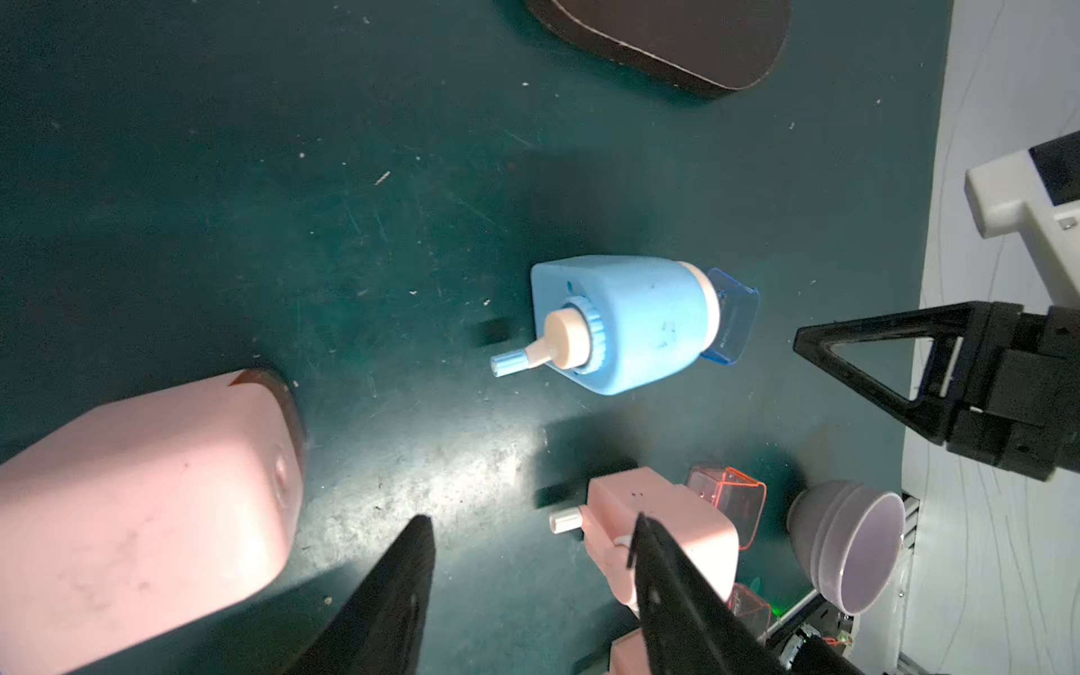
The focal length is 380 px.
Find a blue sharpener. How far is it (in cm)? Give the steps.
Pixel: (637, 327)
Opposite edges: (613, 395), (638, 256)
Size in the image = √((638 − 613)² + (395 − 256)²) = 141 px
Real size ≈ 6.2 cm
Depth = focal length × real size ÷ size in the image = 380 × 6.2 ÷ 141 = 16.7 cm
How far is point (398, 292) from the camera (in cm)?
19.4
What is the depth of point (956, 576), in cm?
51.4
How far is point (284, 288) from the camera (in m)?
0.173
